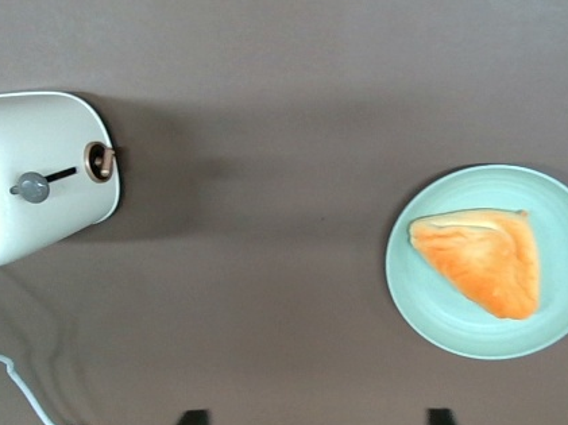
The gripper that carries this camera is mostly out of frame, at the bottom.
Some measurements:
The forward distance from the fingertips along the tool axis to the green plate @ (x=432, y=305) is 0.36 meters.
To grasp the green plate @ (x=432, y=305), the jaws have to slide right.
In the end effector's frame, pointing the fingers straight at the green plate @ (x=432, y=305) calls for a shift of 0.08 meters to the right and 0.06 meters down.
